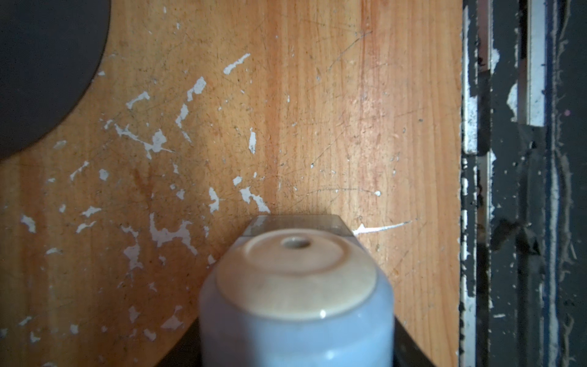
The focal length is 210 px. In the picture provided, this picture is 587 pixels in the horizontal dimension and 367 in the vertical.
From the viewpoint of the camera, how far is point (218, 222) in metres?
0.127

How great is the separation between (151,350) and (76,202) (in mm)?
95

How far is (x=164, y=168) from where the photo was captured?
0.125 m

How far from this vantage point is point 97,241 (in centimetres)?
12.3

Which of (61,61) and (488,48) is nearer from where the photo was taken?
(61,61)

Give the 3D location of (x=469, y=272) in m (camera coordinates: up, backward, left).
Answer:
(-0.061, -0.141, -0.119)

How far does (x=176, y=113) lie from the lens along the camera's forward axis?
12.5 cm

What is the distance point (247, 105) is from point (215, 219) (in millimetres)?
68

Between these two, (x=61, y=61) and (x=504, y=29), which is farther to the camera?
(x=504, y=29)

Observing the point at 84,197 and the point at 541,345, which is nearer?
the point at 84,197

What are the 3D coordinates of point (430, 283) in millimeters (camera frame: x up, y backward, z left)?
(-66, -137, -89)

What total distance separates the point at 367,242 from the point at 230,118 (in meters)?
0.114

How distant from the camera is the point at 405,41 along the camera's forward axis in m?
0.134

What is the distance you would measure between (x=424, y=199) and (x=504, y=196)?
0.060m

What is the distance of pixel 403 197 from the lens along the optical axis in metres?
0.135

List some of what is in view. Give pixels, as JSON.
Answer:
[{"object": "tray", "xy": [295, 223]}]

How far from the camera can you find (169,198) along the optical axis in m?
0.125

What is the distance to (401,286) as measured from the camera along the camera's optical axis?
135mm
